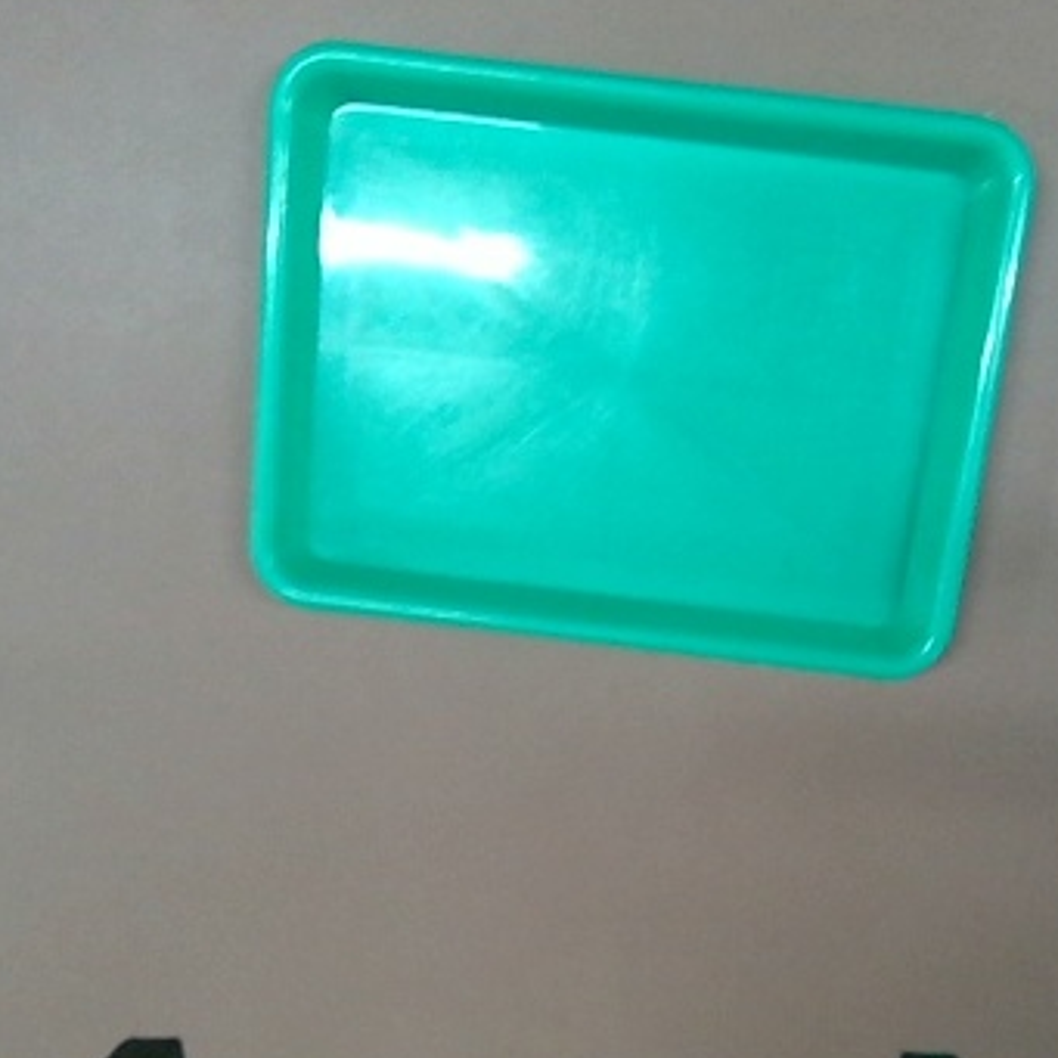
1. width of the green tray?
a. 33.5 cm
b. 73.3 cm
a
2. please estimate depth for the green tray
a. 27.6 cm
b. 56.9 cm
b
